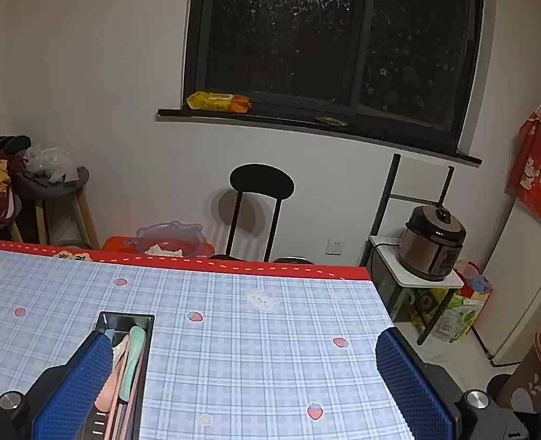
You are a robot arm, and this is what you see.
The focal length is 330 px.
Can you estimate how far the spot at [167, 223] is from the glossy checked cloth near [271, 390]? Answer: around 112.5 centimeters
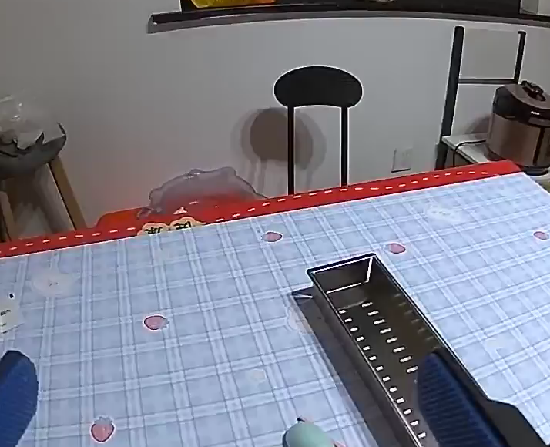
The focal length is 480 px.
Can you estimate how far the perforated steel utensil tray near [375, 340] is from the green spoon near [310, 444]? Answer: around 16.8 centimeters
